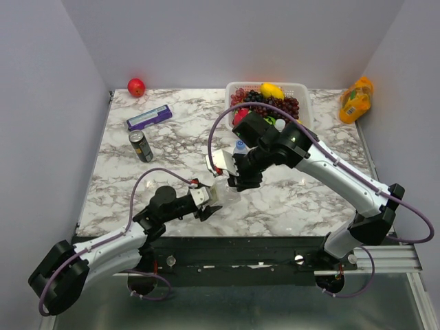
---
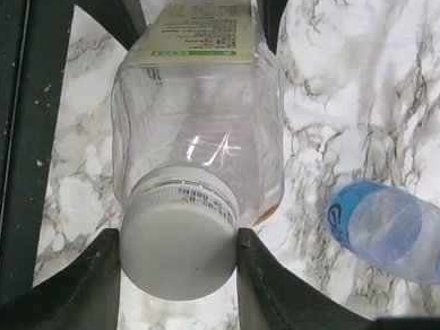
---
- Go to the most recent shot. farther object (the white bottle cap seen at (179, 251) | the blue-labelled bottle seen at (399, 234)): the blue-labelled bottle
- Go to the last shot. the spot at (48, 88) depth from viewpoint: 364 mm
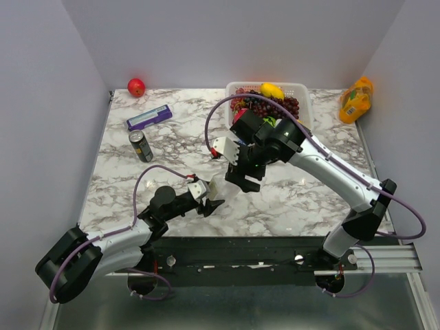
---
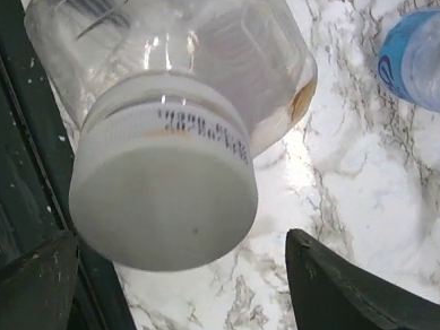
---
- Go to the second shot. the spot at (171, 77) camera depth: 178 mm
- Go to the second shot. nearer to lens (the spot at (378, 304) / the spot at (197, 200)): the spot at (197, 200)
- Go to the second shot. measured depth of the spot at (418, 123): 415 mm
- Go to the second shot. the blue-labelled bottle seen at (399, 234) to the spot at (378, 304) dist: 178 mm
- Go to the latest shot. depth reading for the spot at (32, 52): 336 mm
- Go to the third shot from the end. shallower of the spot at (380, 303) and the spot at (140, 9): the spot at (140, 9)
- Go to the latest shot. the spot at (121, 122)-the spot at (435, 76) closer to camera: the spot at (121, 122)
